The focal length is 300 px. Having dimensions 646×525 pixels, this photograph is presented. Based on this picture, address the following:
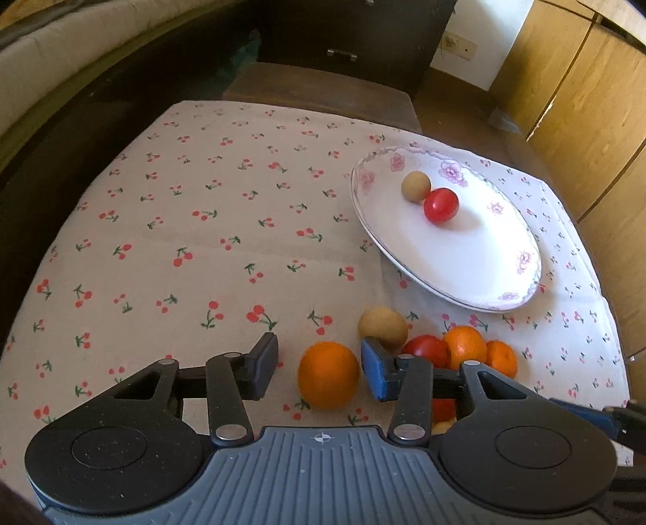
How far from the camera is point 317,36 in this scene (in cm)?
69.5

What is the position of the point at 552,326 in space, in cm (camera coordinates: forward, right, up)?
(22.4, 22.0, -5.1)

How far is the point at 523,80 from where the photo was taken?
828 millimetres

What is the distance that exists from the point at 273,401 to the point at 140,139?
0.944 feet

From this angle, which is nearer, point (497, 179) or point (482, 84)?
point (497, 179)

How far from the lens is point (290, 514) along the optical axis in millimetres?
37

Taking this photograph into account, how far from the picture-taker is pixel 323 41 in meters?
0.713

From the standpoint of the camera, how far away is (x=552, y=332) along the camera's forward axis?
22.1 centimetres

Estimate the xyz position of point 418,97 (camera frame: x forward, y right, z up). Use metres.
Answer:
(1.042, 0.395, 0.722)

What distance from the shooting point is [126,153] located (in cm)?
23.7

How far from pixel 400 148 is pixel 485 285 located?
151 millimetres

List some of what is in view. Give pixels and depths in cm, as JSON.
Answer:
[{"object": "small brown fruit", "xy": [416, 185], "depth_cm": 25.2}, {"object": "red tomato", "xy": [441, 205], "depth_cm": 23.8}, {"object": "white flowered plate", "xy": [477, 259], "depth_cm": 24.3}]

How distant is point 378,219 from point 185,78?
42.5 centimetres

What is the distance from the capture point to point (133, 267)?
0.570ft

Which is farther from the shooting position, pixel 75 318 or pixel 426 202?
pixel 426 202

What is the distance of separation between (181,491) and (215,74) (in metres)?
0.709

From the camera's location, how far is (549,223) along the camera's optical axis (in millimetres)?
320

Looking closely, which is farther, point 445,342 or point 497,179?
point 497,179
